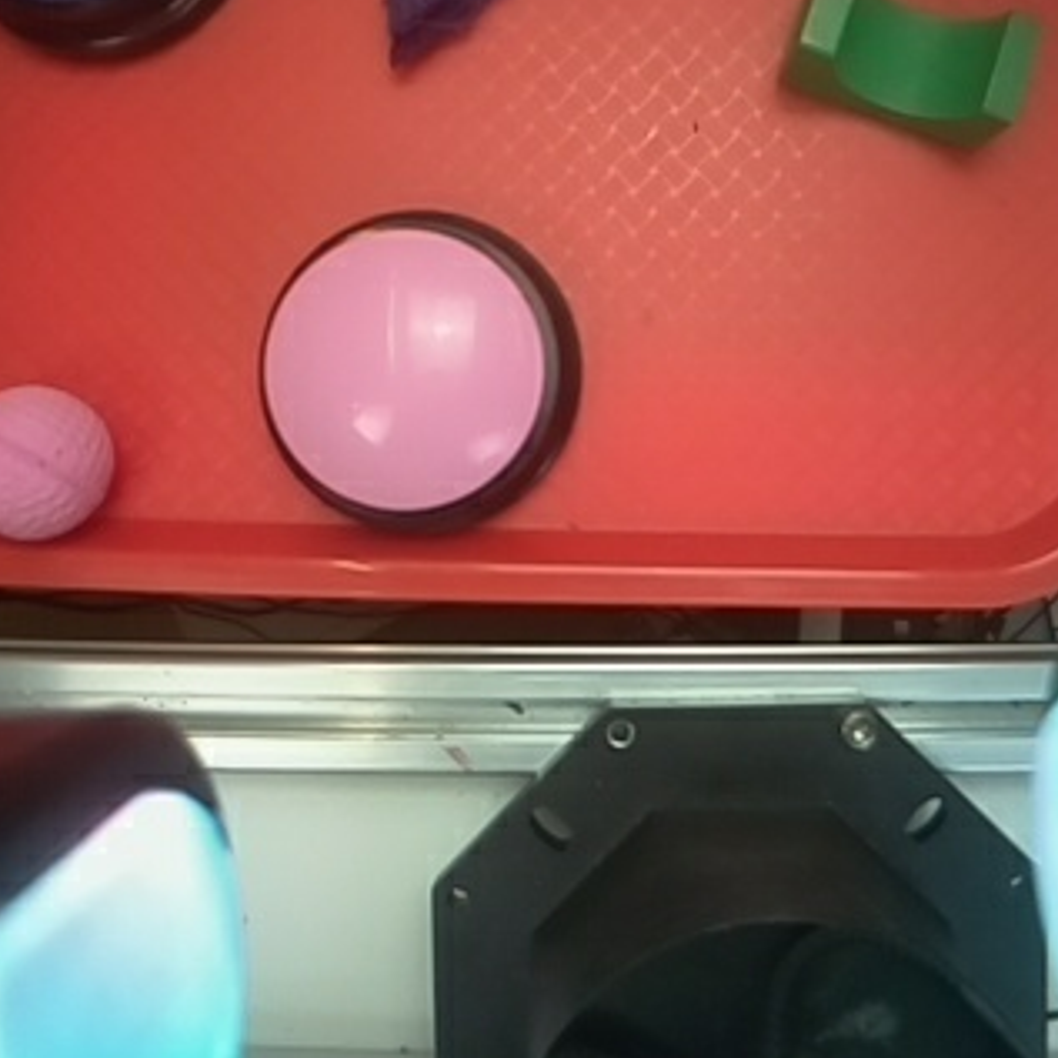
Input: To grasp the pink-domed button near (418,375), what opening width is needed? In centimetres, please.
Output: Somewhere near 7.9 centimetres.
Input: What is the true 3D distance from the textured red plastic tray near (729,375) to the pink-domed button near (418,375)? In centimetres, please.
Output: Around 8.5 centimetres, point to point.
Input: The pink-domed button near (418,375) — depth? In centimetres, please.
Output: Close to 27.4 centimetres.
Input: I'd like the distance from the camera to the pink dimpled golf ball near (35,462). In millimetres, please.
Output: It's about 273 millimetres away.
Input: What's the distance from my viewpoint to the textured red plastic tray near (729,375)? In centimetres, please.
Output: The textured red plastic tray near (729,375) sits about 30.3 centimetres away.
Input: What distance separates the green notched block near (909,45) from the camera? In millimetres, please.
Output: About 295 millimetres from the camera.
